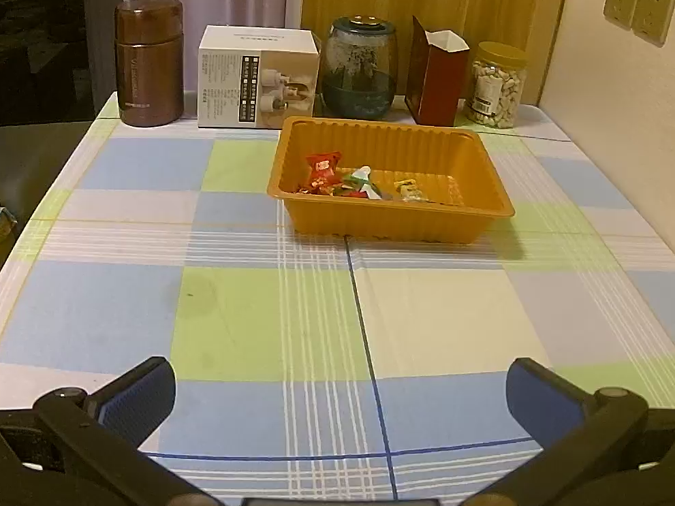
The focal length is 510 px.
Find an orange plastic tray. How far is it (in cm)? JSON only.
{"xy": [464, 210], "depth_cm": 54.1}
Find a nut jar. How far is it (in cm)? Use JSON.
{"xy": [500, 85], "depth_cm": 83.7}
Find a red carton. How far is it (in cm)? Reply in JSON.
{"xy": [437, 80], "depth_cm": 80.4}
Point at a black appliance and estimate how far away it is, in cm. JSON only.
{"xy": [39, 33], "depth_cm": 83.2}
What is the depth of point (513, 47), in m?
0.87
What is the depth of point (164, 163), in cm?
68.0
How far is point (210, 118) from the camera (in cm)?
76.6
